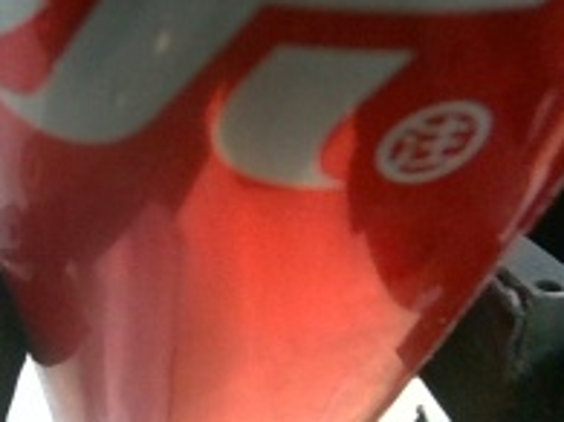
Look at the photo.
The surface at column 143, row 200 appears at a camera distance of 0.049 m.
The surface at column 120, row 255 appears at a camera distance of 0.055 m.
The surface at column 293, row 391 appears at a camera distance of 0.070 m.
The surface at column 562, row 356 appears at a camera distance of 0.081 m.
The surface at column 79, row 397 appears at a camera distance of 0.077 m.
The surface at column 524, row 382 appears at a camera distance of 0.082 m.
